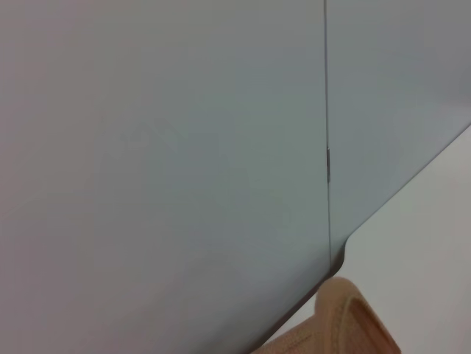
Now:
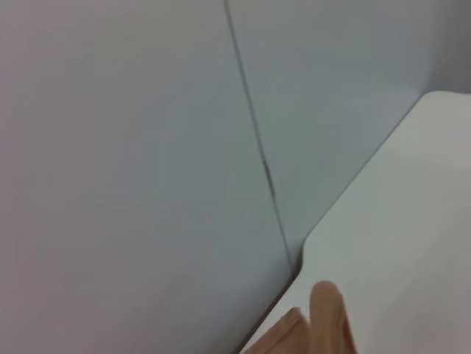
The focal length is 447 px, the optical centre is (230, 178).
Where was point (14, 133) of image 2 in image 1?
[116, 65]
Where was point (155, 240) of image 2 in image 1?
[216, 204]
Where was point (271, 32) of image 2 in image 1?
[361, 17]
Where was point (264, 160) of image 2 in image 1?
[328, 147]
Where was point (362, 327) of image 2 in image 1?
[401, 332]
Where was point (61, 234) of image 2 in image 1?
[136, 178]
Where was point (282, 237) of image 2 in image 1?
[327, 231]
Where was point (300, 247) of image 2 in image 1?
[342, 244]
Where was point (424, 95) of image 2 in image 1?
out of view
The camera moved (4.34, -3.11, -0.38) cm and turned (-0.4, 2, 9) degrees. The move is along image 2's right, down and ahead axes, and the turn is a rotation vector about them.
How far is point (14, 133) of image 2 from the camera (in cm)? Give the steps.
Match in image 1: (116, 65)
Lens distortion: small
With the camera's turn undone = (116, 65) rotated by (0.4, -2, -9) degrees = (82, 81)
Parallax in x = 82 − 14 = 68 px
Pixels from centre = 82 − 230 = -148 px
Depth = (focal length × move right − pixels from centre × move ahead) ÷ parallax = (447 × 4.34 − (-148) × (-0.38)) ÷ 68 = (1939.98 − 56.24) ÷ 68 = 1883.74 ÷ 68 = 27.7 cm
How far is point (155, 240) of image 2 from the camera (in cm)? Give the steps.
Match in image 1: (216, 204)
Lens distortion: small
With the camera's turn undone = (216, 204) rotated by (0.4, -2, -9) degrees = (204, 204)
Parallax in x = 204 − 155 = 49 px
Pixels from centre = 204 − 230 = -26 px
Depth = (focal length × move right − pixels from centre × move ahead) ÷ parallax = (447 × 4.34 − (-26) × (-0.38)) ÷ 49 = (1939.98 − 9.88) ÷ 49 = 1930.1 ÷ 49 = 39.4 cm
